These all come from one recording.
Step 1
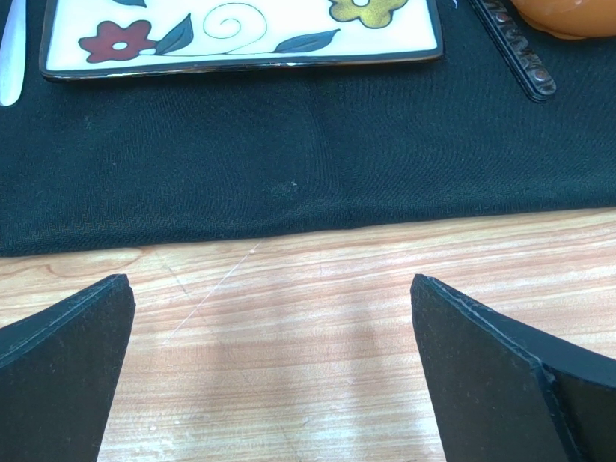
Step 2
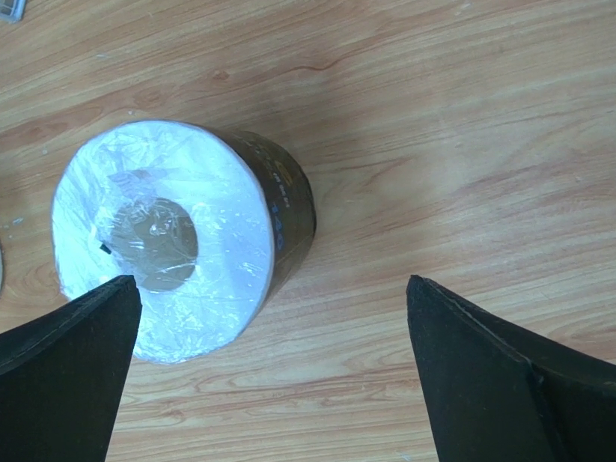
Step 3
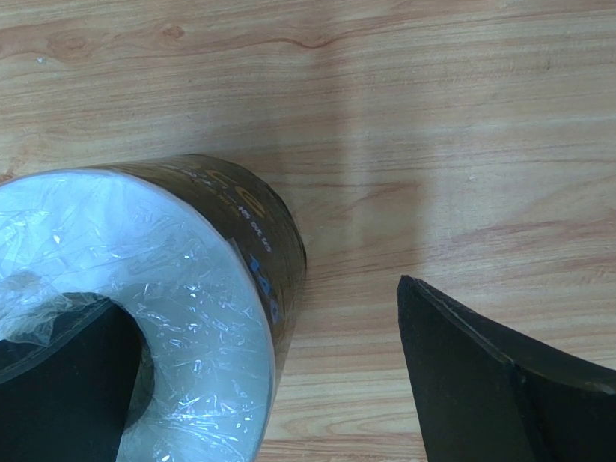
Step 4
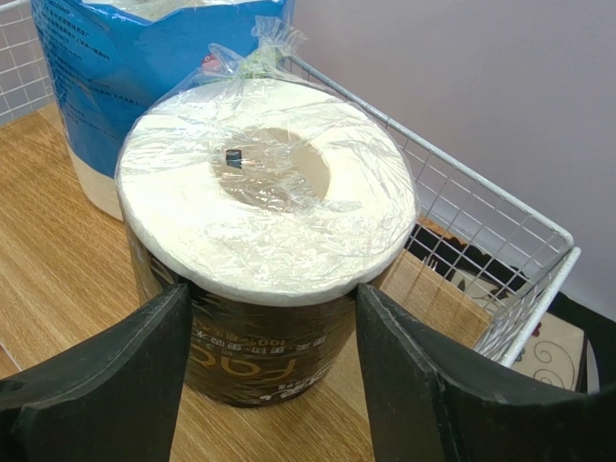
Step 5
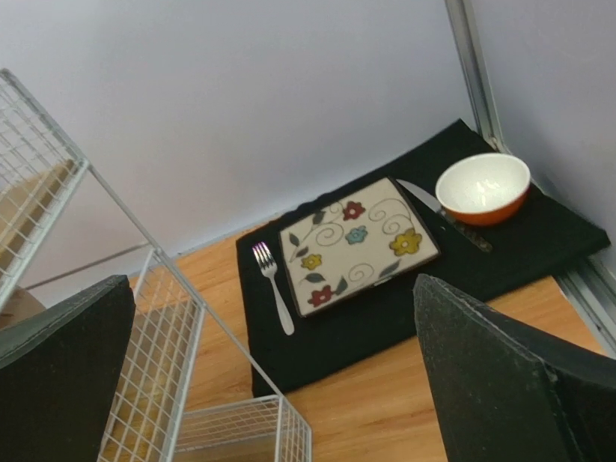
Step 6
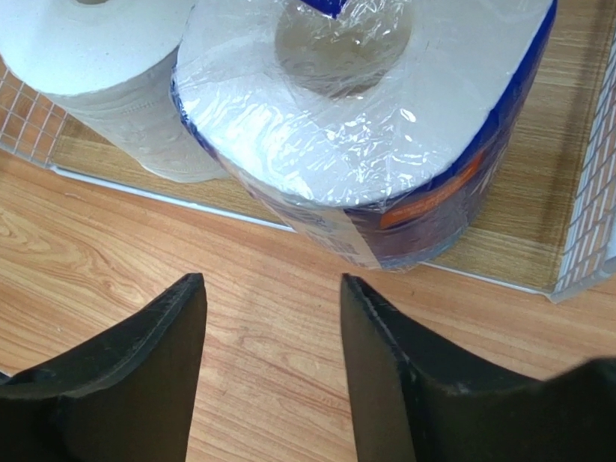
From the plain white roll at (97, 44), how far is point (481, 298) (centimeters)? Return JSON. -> {"value_cm": 19.7}
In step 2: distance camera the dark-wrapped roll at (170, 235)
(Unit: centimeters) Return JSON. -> {"value_cm": 18.4}
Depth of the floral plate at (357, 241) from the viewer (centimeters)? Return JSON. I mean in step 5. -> {"value_cm": 73.8}
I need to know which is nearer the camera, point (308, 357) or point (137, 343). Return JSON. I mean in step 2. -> {"value": "point (137, 343)"}
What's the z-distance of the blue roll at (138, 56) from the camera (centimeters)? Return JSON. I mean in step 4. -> {"value_cm": 16.8}
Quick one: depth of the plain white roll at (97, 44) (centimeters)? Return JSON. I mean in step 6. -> {"value_cm": 17.6}
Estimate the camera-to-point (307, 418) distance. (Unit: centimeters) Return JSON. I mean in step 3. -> {"value_cm": 22.9}
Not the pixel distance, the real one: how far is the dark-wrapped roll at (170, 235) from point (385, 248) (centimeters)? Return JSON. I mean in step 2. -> {"value_cm": 13.5}
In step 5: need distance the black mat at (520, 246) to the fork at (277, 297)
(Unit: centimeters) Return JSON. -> {"value_cm": 34.0}
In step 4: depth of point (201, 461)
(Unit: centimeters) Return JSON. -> {"value_cm": 19.6}
